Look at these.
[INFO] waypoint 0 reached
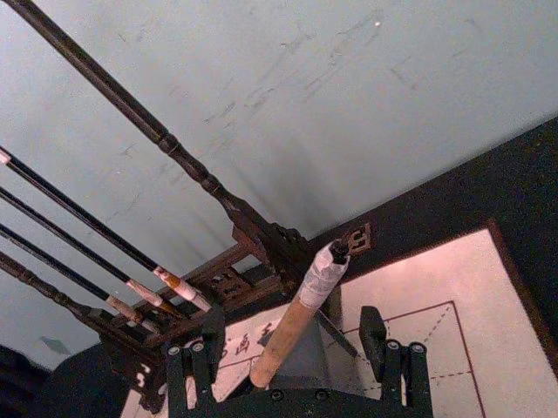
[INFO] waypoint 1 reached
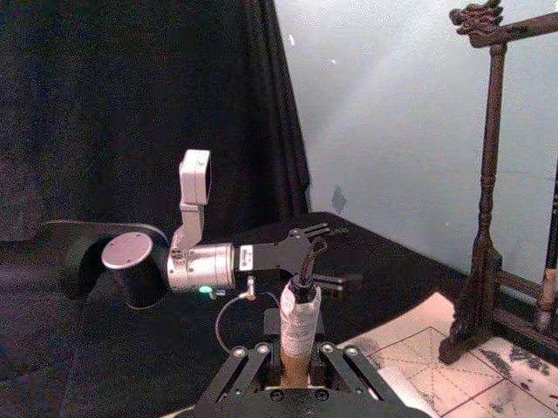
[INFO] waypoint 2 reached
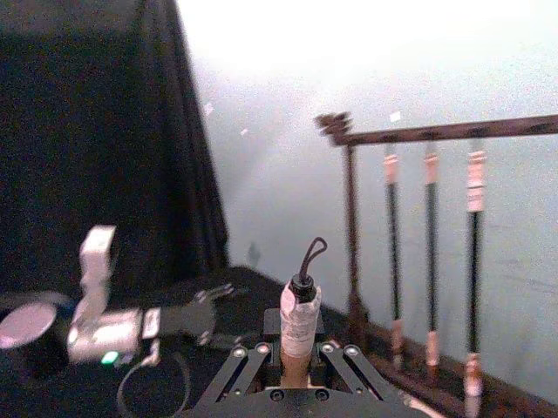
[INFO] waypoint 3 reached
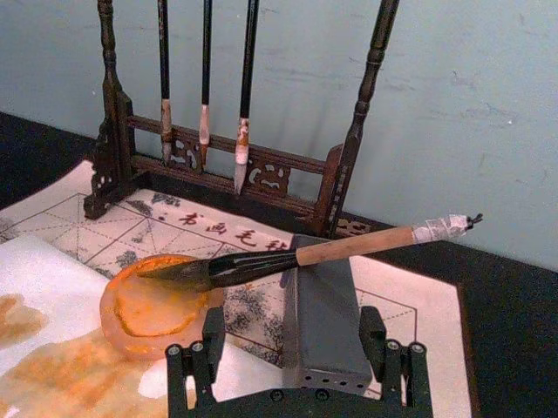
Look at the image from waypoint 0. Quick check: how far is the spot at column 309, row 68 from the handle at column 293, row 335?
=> Around 226 millimetres.
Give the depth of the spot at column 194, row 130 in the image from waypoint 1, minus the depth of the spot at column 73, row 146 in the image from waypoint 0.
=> 522 millimetres.
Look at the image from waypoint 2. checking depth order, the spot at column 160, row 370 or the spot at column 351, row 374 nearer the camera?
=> The spot at column 351, row 374.
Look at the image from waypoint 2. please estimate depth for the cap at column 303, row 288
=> Around 113 millimetres.
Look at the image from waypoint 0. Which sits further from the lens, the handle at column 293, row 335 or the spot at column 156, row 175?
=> The spot at column 156, row 175.
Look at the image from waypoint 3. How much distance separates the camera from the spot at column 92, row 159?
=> Around 361 millimetres.
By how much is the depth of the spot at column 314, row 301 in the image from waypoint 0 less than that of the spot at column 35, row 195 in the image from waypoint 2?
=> 679 millimetres.
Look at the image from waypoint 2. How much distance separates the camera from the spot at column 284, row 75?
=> Around 656 millimetres.
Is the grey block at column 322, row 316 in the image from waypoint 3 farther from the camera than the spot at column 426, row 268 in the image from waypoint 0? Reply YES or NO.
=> NO.
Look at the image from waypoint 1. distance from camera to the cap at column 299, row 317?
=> Around 116 millimetres.
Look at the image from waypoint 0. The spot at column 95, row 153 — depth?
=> Around 398 millimetres.
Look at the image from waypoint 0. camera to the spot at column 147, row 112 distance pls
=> Around 228 millimetres.
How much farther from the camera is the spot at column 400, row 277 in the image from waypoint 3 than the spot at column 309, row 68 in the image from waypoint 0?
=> 57 millimetres.
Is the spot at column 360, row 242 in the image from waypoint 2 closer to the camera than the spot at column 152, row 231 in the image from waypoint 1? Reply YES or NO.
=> NO.
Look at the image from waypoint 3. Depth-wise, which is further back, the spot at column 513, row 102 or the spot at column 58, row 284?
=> The spot at column 513, row 102.
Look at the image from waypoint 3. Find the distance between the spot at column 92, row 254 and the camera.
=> Around 336 millimetres.
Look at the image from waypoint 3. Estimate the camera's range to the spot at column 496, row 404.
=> Around 253 millimetres.
